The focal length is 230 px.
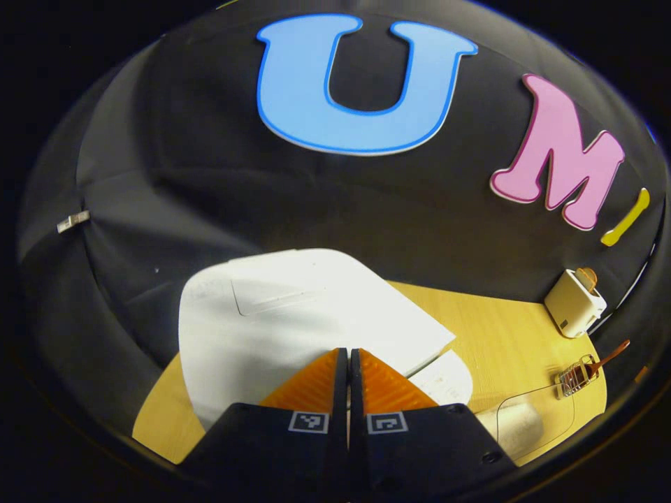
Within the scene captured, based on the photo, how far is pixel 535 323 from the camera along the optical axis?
43.2cm

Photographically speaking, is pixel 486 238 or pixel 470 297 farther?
pixel 470 297

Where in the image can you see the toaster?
(574, 304)

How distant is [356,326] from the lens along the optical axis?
189 mm

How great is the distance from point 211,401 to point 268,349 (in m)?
0.072

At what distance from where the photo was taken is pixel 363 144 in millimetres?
295

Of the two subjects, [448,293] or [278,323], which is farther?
[448,293]

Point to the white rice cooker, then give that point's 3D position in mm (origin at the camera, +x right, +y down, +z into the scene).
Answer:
(294, 314), at (-39, 67, 201)

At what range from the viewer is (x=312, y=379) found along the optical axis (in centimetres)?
9.8

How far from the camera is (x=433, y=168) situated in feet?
0.995

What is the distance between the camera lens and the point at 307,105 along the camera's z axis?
261 mm

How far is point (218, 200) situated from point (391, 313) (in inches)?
16.55

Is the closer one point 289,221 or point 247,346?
point 247,346

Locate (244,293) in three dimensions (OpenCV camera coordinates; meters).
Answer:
(-0.097, 0.050, 0.222)

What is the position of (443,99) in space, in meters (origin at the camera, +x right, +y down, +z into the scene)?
(0.145, -0.245, 0.217)

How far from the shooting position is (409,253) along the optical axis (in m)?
0.448

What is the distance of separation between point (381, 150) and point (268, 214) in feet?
0.833

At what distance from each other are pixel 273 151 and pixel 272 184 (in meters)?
0.072

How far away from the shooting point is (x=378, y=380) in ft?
0.319
